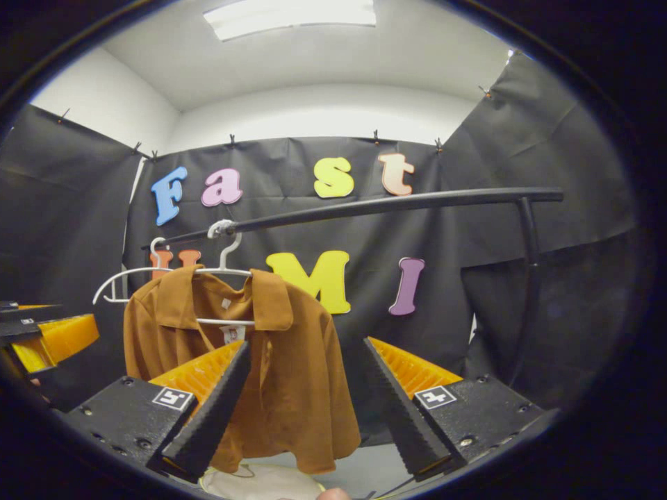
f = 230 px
camera-to-spot at (403, 126) distance (metres) = 1.461
camera-to-spot at (436, 364) distance (metres) = 0.889
camera-to-spot at (132, 237) distance (metres) = 0.840
camera-to-spot at (260, 172) distance (metres) = 1.039
